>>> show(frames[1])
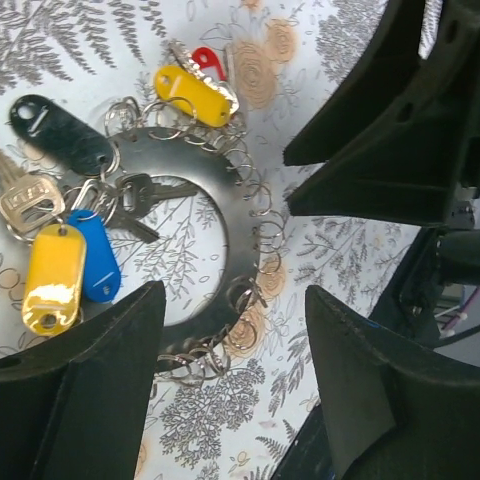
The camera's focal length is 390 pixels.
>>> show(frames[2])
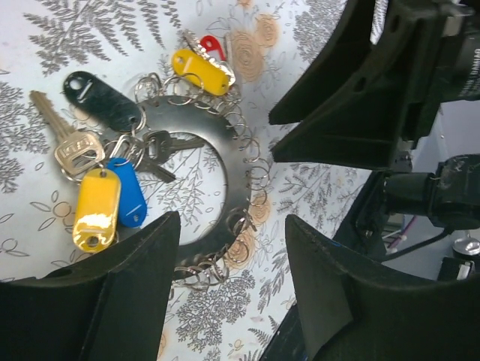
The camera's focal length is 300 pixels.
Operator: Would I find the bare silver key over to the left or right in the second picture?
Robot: Left
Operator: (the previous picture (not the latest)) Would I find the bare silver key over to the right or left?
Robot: Left
